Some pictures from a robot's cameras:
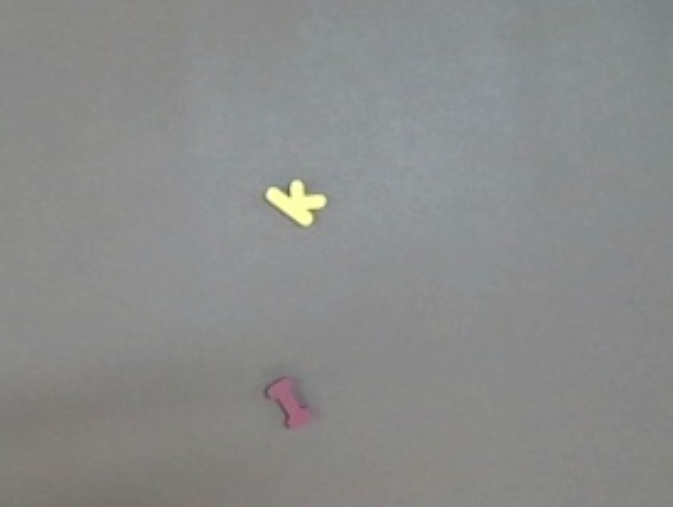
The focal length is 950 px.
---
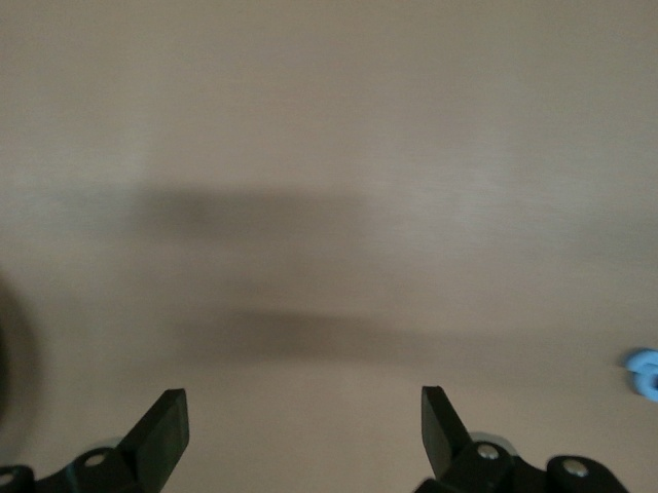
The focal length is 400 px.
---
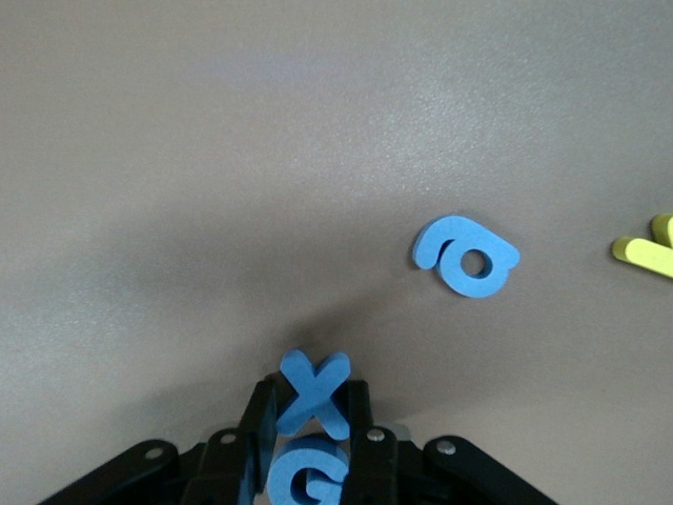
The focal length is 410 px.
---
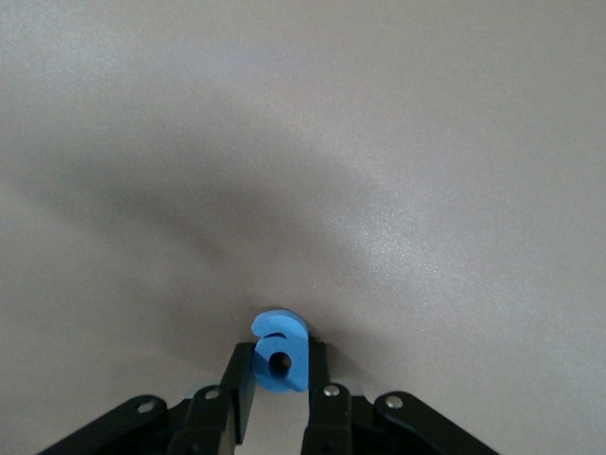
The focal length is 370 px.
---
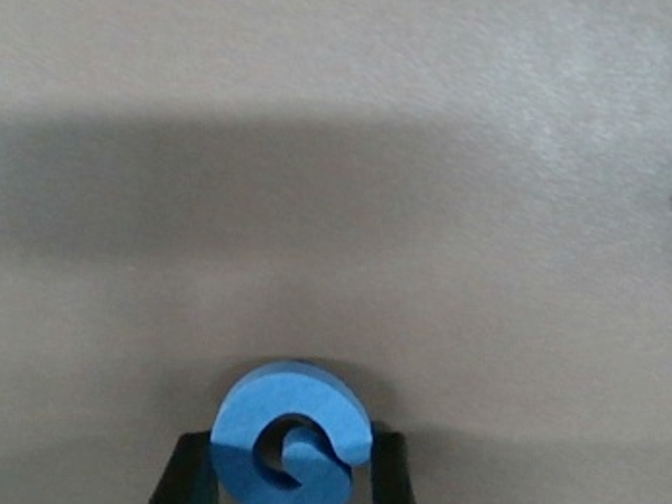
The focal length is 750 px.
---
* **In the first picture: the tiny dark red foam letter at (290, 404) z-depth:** 60.4cm
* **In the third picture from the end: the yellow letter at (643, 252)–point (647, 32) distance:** 7.3cm
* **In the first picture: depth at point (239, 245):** 60.1cm
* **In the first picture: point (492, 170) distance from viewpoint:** 61.8cm
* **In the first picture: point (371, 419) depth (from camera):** 61.0cm
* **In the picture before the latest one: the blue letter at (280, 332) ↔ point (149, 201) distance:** 7.6cm
